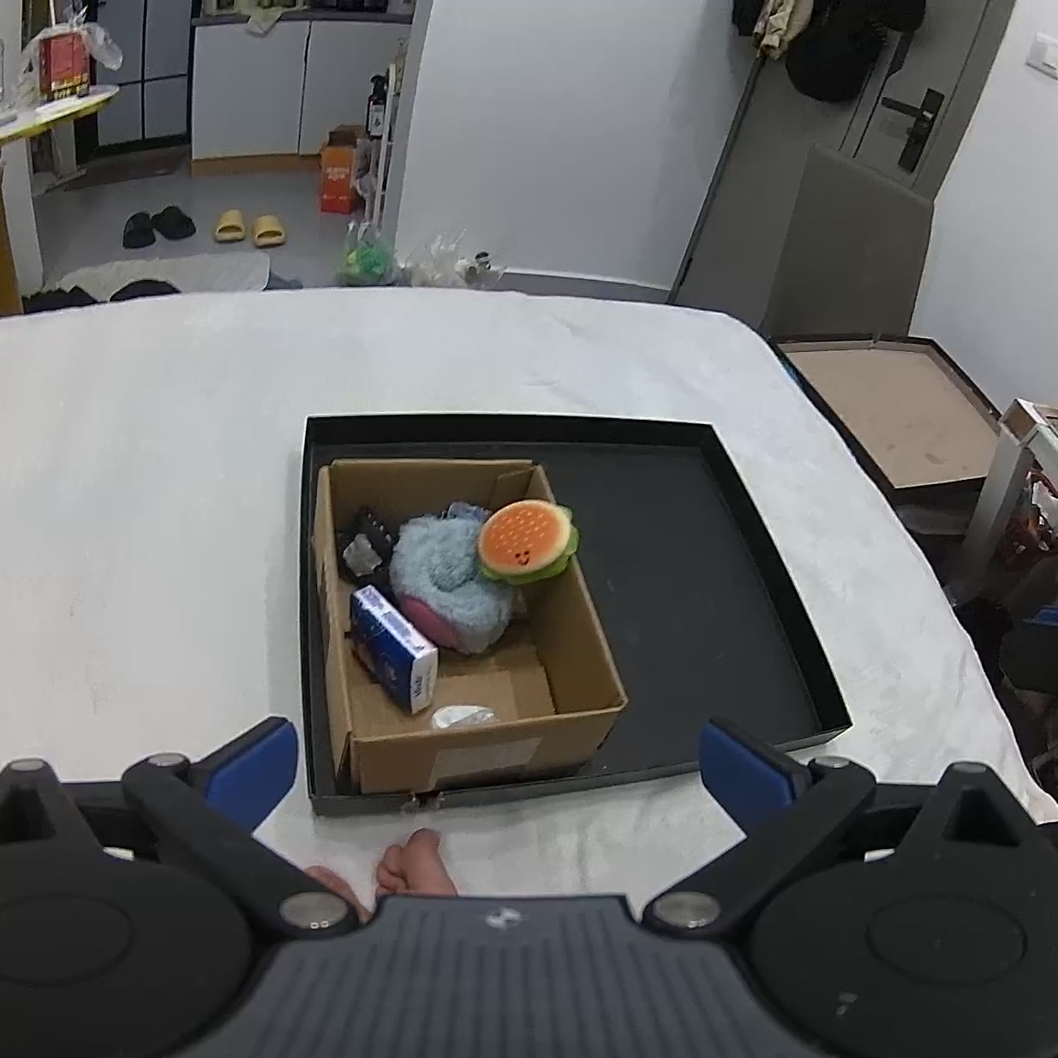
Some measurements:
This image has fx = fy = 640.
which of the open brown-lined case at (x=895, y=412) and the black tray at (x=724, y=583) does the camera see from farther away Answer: open brown-lined case
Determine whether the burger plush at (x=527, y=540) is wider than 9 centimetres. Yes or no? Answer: No
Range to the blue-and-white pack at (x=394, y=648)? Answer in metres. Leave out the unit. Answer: 0.375
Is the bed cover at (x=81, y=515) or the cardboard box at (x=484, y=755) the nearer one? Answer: cardboard box
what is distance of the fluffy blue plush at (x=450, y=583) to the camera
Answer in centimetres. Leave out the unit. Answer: 39.9
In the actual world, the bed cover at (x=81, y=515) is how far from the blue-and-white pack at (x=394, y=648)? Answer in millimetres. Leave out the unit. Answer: 320
